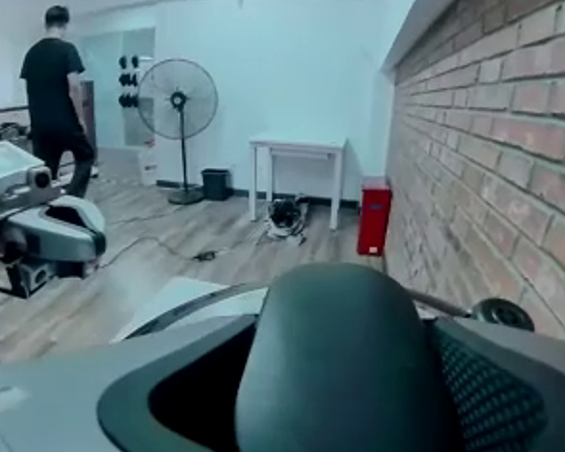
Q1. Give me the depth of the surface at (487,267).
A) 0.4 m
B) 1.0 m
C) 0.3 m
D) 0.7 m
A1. A

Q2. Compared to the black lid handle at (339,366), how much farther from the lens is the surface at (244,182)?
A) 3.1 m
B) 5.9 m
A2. A

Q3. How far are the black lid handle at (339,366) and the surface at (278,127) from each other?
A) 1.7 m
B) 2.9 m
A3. B

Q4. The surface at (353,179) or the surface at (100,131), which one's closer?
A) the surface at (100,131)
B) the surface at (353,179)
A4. B

